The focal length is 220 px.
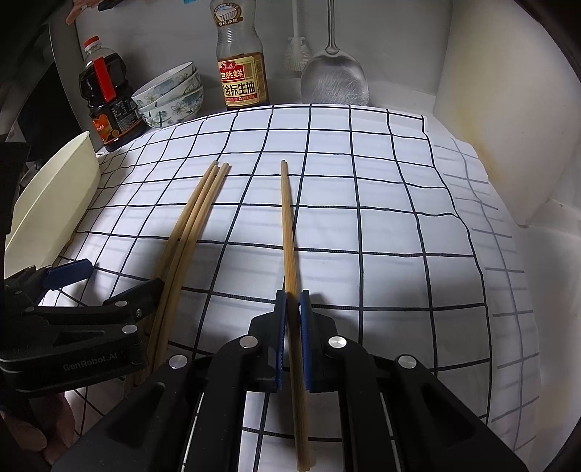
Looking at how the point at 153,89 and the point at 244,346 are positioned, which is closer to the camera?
the point at 244,346

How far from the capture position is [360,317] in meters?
0.12

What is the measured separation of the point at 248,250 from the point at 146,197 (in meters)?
0.14

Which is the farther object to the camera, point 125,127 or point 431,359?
point 125,127

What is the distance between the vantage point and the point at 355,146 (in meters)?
0.21

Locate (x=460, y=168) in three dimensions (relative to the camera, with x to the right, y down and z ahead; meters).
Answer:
(0.193, -0.091, 0.189)

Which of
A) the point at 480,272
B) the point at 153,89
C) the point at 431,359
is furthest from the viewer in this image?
the point at 153,89

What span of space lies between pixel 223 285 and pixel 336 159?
15.6 centimetres

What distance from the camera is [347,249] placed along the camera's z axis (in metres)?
0.15

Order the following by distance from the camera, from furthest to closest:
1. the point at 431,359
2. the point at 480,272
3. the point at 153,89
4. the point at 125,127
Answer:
the point at 125,127
the point at 153,89
the point at 480,272
the point at 431,359

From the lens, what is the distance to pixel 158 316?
124 millimetres

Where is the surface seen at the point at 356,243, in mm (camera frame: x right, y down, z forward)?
(44, -3, 149)

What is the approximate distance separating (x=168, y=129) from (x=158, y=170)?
0.09 m

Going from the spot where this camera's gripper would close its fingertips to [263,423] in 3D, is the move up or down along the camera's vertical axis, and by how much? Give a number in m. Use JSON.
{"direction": "down", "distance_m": 0.056}

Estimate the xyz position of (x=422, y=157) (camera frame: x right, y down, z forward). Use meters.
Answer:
(0.143, -0.098, 0.200)

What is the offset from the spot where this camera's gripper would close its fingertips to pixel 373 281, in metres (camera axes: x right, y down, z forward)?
(0.050, -0.016, 0.004)

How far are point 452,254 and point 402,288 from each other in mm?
52

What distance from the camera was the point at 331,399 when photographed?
97 millimetres

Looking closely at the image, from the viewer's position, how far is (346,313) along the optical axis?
4.89 inches

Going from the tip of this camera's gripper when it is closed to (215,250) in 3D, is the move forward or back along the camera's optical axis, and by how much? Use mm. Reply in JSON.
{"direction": "forward", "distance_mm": 26}

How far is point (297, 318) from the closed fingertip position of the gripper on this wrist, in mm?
9

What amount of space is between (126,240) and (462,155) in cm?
37.6

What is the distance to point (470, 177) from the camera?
7.24 inches

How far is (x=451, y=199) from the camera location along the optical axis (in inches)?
6.46

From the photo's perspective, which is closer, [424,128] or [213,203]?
[213,203]

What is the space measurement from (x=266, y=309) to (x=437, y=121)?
15.95 inches

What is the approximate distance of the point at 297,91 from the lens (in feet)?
1.01
